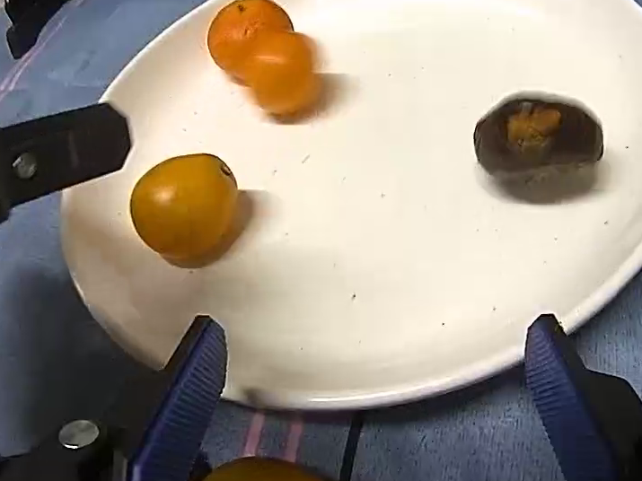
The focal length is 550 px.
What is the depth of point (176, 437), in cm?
8.0
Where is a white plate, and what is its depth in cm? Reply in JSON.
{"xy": [382, 275], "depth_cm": 18.6}
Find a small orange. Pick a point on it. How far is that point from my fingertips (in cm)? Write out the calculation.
Where the fingertips would meet: at (382, 334), depth: about 12.9 cm
Small orange: at (241, 19), depth: about 25.8 cm
Forward = object depth - fingertip depth = 25.8 - 12.9 = 12.9 cm
Right of the fingertips: about -6.8 cm
Down from the fingertips: about -11.7 cm
Distance = sqrt(forward^2 + right^2 + down^2) = sqrt(12.9^2 + (-6.8)^2 + (-11.7)^2) = 18.7 cm
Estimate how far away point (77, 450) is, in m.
0.065
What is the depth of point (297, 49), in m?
0.228
